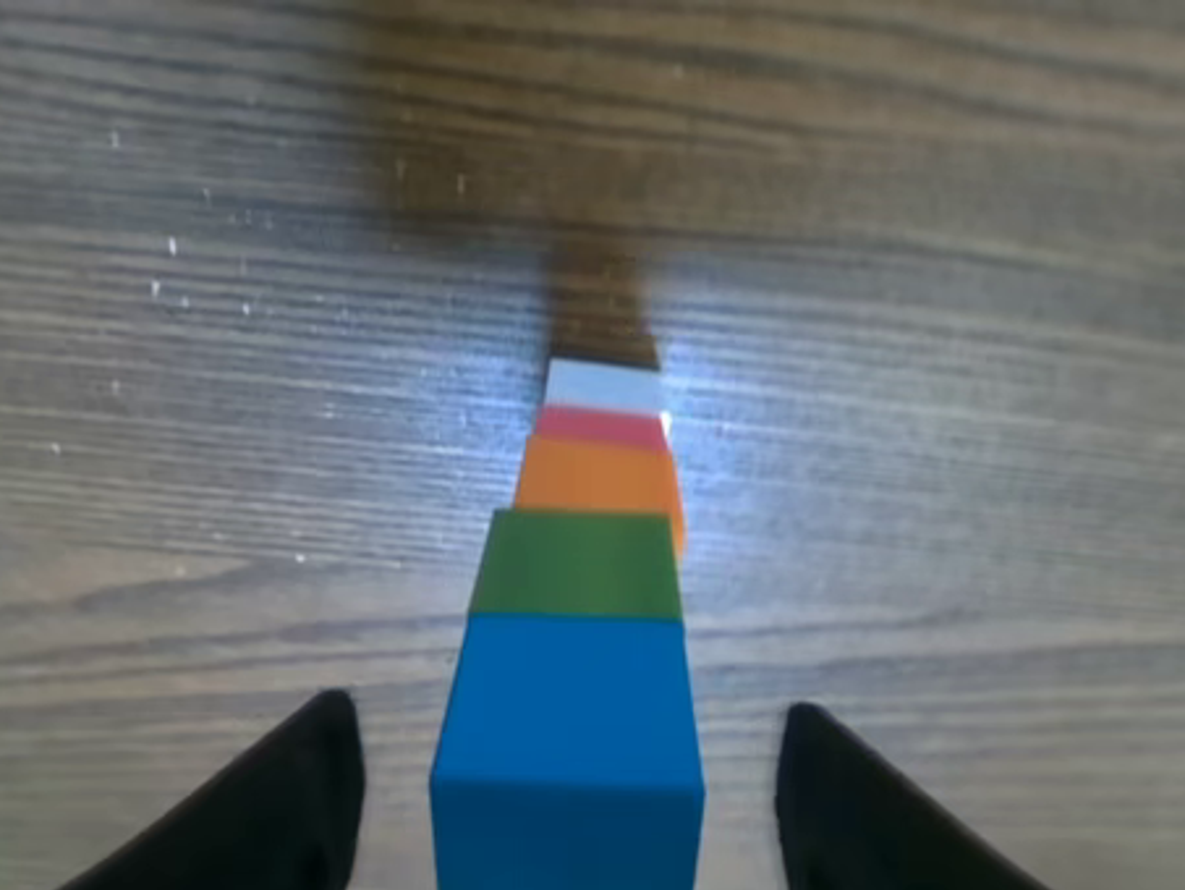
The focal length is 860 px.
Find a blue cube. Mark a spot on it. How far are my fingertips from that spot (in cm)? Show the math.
Where the fingertips would meet: at (572, 734), depth ~ 9.8 cm
Blue cube: at (563, 786), depth ~ 8.2 cm
Ahead = object depth - fingertip depth = 8.2 - 9.8 = -1.6 cm
Right of the fingertips ~ -0.1 cm
Down from the fingertips ~ 0.0 cm
Straight-line distance = sqrt(ahead**2 + right**2 + down**2) = sqrt((-1.6)**2 + (-0.1)**2 + 0.0**2) = 1.6 cm
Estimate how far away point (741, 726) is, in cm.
23.9
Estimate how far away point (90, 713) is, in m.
0.244
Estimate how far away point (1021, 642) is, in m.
0.224
